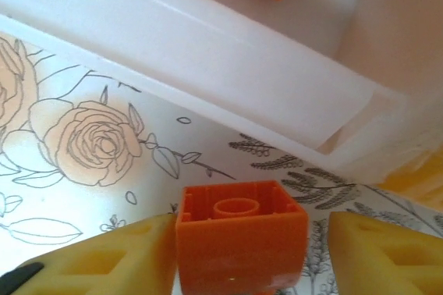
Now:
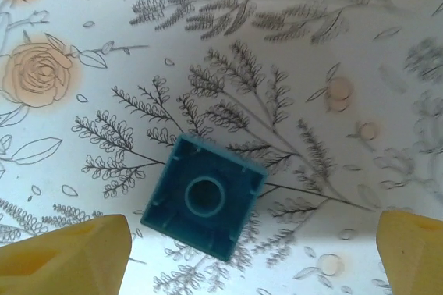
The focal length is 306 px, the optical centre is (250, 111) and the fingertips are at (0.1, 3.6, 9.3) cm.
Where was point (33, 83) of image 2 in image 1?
[84, 152]
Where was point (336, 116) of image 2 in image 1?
out of view
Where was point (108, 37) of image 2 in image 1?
[197, 146]
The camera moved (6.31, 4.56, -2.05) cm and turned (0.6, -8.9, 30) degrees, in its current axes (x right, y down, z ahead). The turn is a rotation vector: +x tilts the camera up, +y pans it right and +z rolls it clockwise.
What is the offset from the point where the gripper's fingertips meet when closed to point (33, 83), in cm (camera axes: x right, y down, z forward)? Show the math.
In image 1: (84, 152)
Lens distortion: small
With the camera's turn undone = (84, 152) rotated by (-0.6, 8.9, -30) degrees = (179, 214)
Shift in x = 179 - 33 = 146 px
Pixels from centre = 179 - 250 = -71 px
Depth = (focal length * move right - pixels from centre * move ahead) / shift = (306 * 6.31 - (-71) * (-2.05)) / 146 = (1930.86 - 145.55) / 146 = 1785.31 / 146 = 12.2 cm
Right of the camera = (x - centre x) * depth / focal length = (33 - 250) * 12.2 / 306 = -8.7 cm
Down from the camera = (y - centre y) * depth / focal length = (83 - 111) * 12.2 / 306 = -1.1 cm
Offset = (right, down, depth) - fingertips = (-8.7, -1.1, 12.2) - (0.1, 3.6, 9.3) = (-8.8, -4.7, 2.9) cm
Is that point where the fingertips would close? no
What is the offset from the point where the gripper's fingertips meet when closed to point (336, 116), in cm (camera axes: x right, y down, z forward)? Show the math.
In image 1: out of view, so can't triangulate
Estimated depth ≈ 12.1 cm
Right of the camera = (x - centre x) * depth / focal length = (336 - 250) * 12.1 / 306 = 3.4 cm
Down from the camera = (y - centre y) * depth / focal length = (116 - 111) * 12.1 / 306 = 0.2 cm
Offset = (right, down, depth) - fingertips = (3.4, 0.2, 12.1) - (0.1, 3.6, 9.3) = (3.3, -3.4, 2.8) cm
Is that point where the fingertips would close? no
